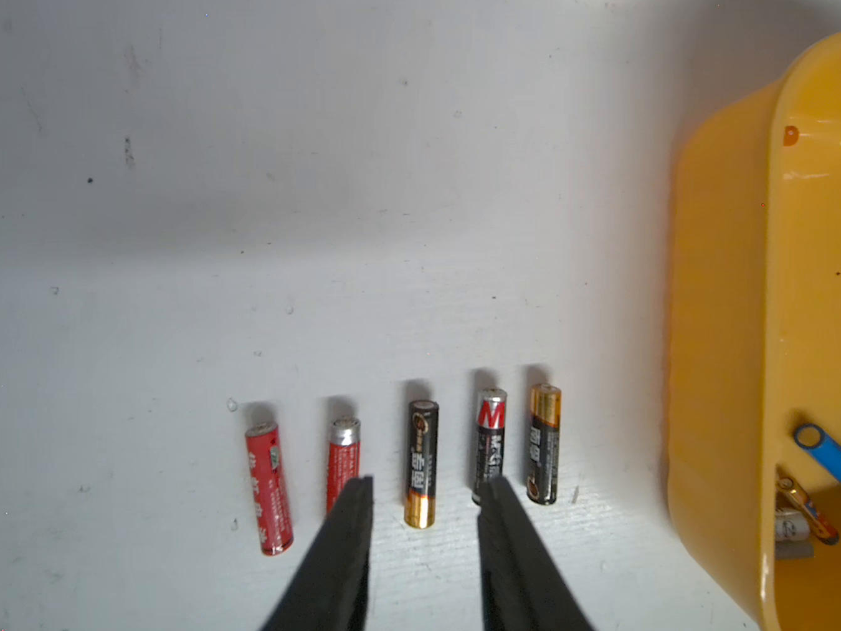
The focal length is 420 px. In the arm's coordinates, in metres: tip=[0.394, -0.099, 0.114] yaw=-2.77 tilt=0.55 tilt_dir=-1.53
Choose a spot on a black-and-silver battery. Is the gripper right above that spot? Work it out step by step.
Black-and-silver battery: pixel (491, 397)
Going straight down, the gripper lands at: (387, 385)
Gap right in the image ≈ 0.046 m
Gap up in the image ≈ -0.004 m
Image right, in the arm's axes = (cos(yaw), sin(yaw)) = (cos(-2.77), sin(-2.77)) = (-0.932, -0.363)
Image up, in the arm's axes = (-sin(yaw), cos(yaw)) = (0.363, -0.932)
Move = gap right · image right + gap up · image up = 0.046 · (-0.932, -0.363) + (-0.004) · (0.363, -0.932) = (-0.044, -0.013) m
Target = tip + move = (0.394, -0.099) + (-0.044, -0.013) = (0.350, -0.112) m
Distance to move = √((-0.044)² + (-0.013)²) = 0.046 m
Lined up (within 0.02 m)? 0.046 ≥ 0.02, so no
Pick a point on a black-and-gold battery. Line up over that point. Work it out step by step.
Black-and-gold battery: pixel (425, 410)
Going straight down, the gripper lands at: (387, 385)
Gap right in the image ≈ 0.015 m
Gap up in the image ≈ -0.008 m
Image right, in the arm's axes = (cos(yaw), sin(yaw)) = (cos(-2.77), sin(-2.77)) = (-0.932, -0.363)
Image up, in the arm's axes = (-sin(yaw), cos(yaw)) = (0.363, -0.932)
Move = gap right · image right + gap up · image up = 0.015 · (-0.932, -0.363) + (-0.008) · (0.363, -0.932) = (-0.017, 0.002) m
Target = tip + move = (0.394, -0.099) + (-0.017, 0.002) = (0.377, -0.097) m
Distance to move = √((-0.017)² + 0.002²) = 0.017 m
Lined up before moving (within 0.02 m)? 0.017 < 0.02, so yes
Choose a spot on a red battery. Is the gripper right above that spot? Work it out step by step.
Red battery: pixel (271, 506)
Going straight down, the gripper lands at: (387, 385)
Gap right in the image ≈ -0.048 m
Gap up in the image ≈ -0.041 m
Image right, in the arm's axes = (cos(yaw), sin(yaw)) = (cos(-2.77), sin(-2.77)) = (-0.932, -0.363)
Image up, in the arm's axes = (-sin(yaw), cos(yaw)) = (0.363, -0.932)
Move = gap right · image right + gap up · image up = -0.048 · (-0.932, -0.363) + (-0.041) · (0.363, -0.932) = (0.030, 0.056) m
Target = tip + move = (0.394, -0.099) + (0.030, 0.056) = (0.424, -0.043) m
Distance to move = √(0.030² + 0.056²) = 0.064 m
Lined up (within 0.02 m)? 0.064 ≥ 0.02, so no
